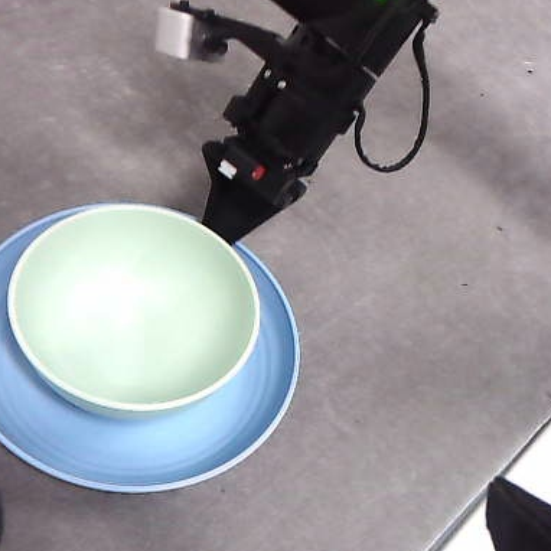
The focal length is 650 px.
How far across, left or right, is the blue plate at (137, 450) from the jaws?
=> 2.5 inches to the left
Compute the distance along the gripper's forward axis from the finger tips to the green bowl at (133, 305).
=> 11.8 inches
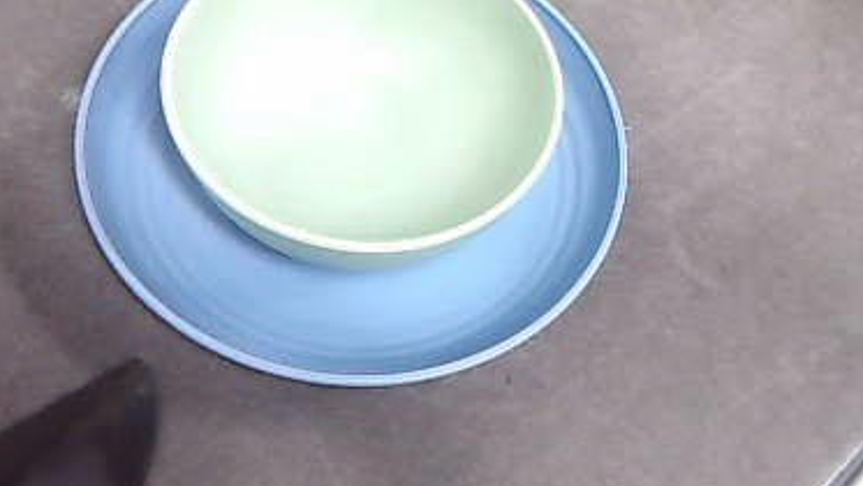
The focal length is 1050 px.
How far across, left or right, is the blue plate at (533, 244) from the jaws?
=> 0.3 inches to the left
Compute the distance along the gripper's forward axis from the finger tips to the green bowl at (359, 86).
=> 11.8 inches
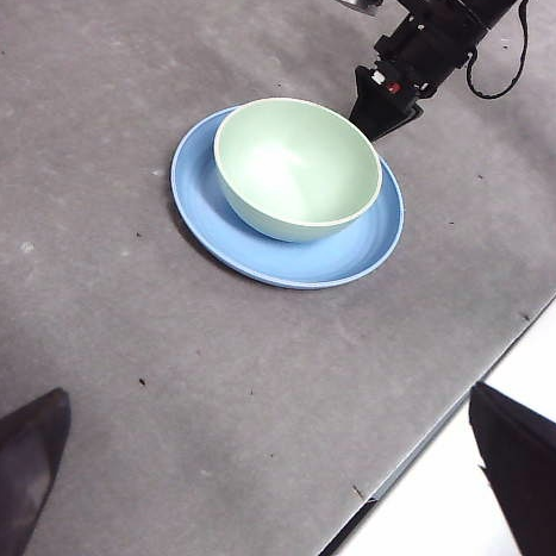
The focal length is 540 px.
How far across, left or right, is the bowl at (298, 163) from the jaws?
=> 0.9 inches to the right
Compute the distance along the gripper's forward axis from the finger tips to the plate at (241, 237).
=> 12.3 inches
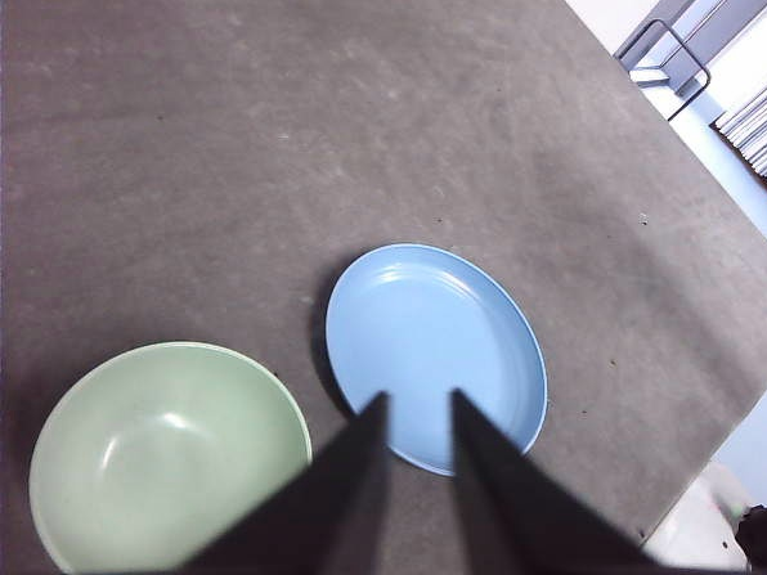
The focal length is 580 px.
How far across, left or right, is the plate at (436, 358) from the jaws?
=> 0.5 inches to the right
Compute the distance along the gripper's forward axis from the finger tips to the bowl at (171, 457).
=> 7.1 inches
